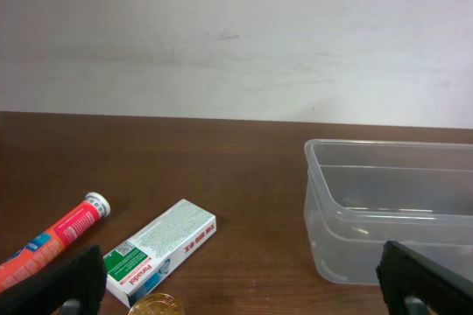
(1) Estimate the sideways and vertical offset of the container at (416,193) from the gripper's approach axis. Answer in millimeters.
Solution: 220 to the right and 129 down
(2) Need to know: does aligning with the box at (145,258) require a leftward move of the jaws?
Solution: Yes
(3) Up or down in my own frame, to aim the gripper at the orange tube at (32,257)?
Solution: down
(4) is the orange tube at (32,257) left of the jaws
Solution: Yes
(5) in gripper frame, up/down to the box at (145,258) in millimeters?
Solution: 131 down
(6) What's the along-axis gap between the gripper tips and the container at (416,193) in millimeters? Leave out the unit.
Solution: 236
